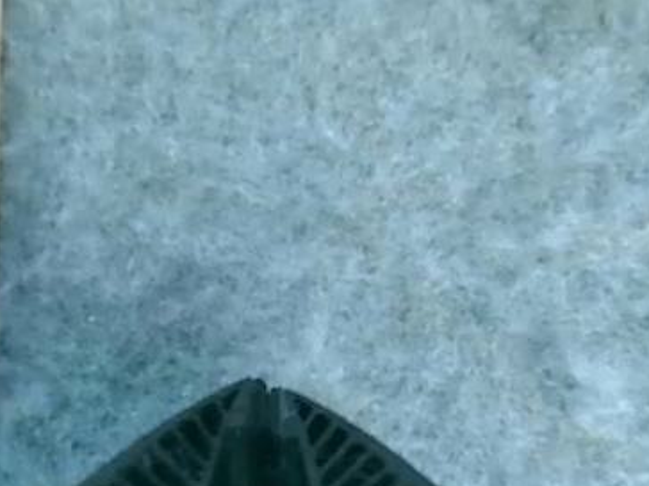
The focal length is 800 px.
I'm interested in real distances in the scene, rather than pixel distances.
Straight-line distance, the spot at pixel (84, 139) to the spot at pixel (337, 401): 6.4 cm.
The depth of the spot at pixel (341, 344) is 13.9 cm.
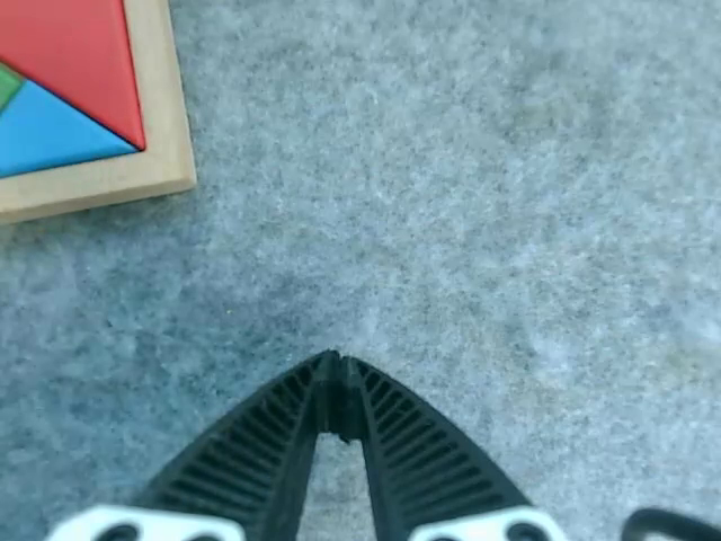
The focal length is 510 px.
Straight-line distance, the spot at pixel (577, 213) to the spot at pixel (432, 71): 5.9 cm.
The depth of the spot at pixel (91, 317) is 13.7 cm.
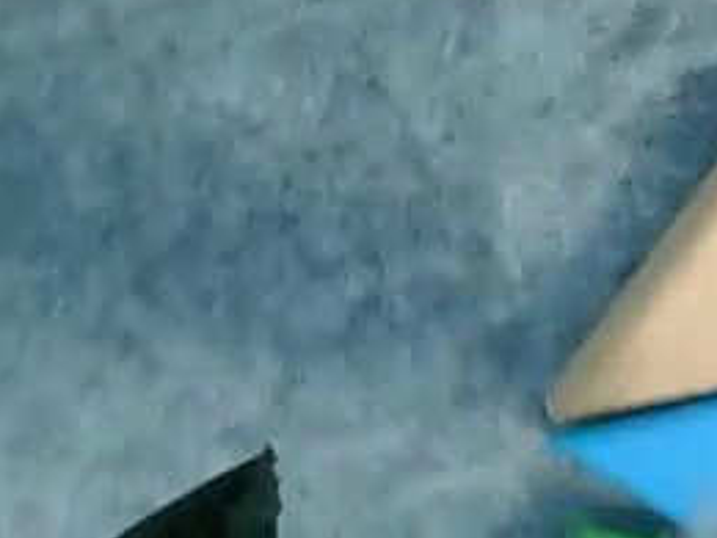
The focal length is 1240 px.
Straight-line distance, the spot at pixel (528, 238) to the spot at pixel (188, 412): 4.7 cm.
The depth of the spot at pixel (48, 285) is 15.0 cm.
